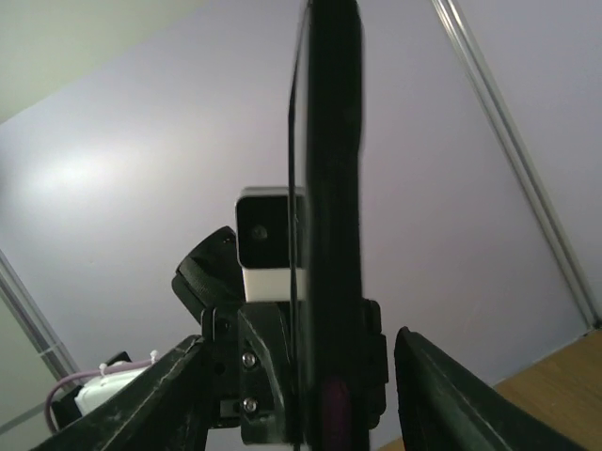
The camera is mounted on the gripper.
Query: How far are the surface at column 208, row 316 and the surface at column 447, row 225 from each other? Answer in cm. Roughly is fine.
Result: 66 cm
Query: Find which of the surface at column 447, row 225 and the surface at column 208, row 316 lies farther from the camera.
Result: the surface at column 447, row 225
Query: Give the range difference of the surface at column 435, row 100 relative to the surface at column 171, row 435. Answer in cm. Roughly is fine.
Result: 66 cm
